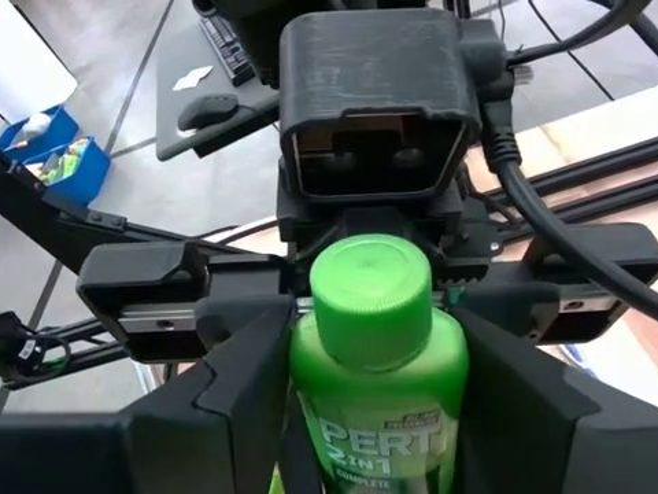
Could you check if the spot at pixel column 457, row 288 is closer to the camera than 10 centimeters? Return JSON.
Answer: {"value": false}
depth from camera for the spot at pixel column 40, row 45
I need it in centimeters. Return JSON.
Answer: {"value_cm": 349.7}
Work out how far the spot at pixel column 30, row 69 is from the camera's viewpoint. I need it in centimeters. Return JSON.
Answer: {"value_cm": 349.9}
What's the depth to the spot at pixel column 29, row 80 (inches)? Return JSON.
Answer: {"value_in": 138.3}
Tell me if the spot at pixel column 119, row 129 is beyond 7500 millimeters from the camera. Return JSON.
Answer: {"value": false}
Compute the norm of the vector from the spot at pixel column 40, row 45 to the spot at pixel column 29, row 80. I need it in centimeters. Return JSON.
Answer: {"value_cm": 28.3}
